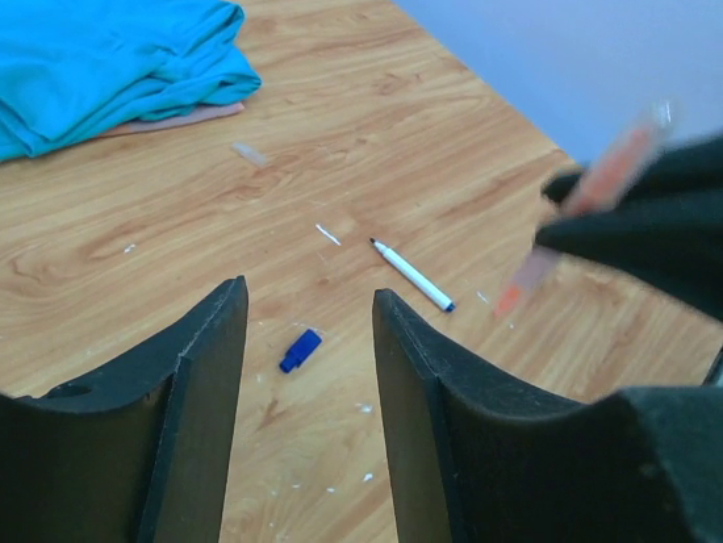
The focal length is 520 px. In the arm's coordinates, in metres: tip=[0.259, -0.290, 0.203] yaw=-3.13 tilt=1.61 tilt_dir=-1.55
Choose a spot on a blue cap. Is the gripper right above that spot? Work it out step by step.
Blue cap: at (309, 339)
Where the gripper would land: (203, 482)
Offset right in the picture ~ 0.055 m
Offset up in the picture ~ 0.092 m
Picture right, in the arm's axes = (cos(yaw), sin(yaw)) = (cos(-3.13), sin(-3.13)) = (-1.000, -0.012)
Picture up, in the arm's axes = (-sin(yaw), cos(yaw)) = (0.012, -1.000)
Move = offset right * picture right + offset up * picture up = 0.055 * (-1.000, -0.012) + 0.092 * (0.012, -1.000) = (-0.054, -0.093) m
New position = tip + move = (0.259, -0.290) + (-0.054, -0.093) = (0.205, -0.383) m
Distance to move = sqrt((-0.054)**2 + (-0.093)**2) = 0.108 m
Lined up (within 0.02 m)? 0.108 >= 0.02, so no
